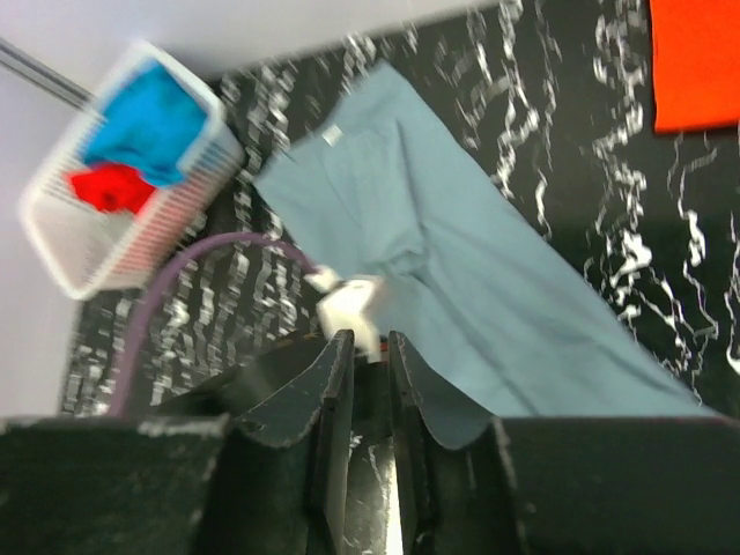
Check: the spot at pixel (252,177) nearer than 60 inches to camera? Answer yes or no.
yes

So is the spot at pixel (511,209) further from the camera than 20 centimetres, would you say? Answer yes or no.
yes

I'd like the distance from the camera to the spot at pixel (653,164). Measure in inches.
roughly 18.4 inches

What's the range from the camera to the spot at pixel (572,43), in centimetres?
roughly 53.1 centimetres

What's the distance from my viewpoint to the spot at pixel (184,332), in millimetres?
roughly 667 millimetres

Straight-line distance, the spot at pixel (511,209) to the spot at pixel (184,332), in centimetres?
roughly 48.8 centimetres

